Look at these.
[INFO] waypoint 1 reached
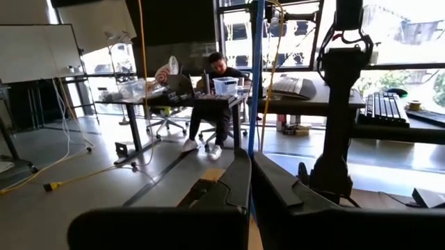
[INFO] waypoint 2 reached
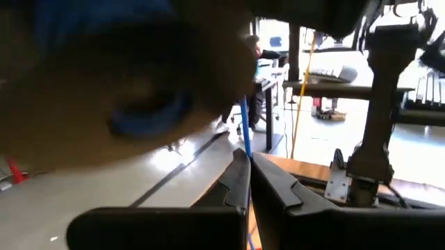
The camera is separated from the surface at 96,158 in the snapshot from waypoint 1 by 2.50 m.
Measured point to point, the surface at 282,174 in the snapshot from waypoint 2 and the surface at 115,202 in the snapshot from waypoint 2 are 1.99 m apart.
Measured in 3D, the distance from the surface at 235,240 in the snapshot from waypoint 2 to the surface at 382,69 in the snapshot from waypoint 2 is 0.49 m.
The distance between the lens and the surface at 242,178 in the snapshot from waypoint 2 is 0.08 m.
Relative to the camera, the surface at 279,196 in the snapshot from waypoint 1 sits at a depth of 0.06 m.
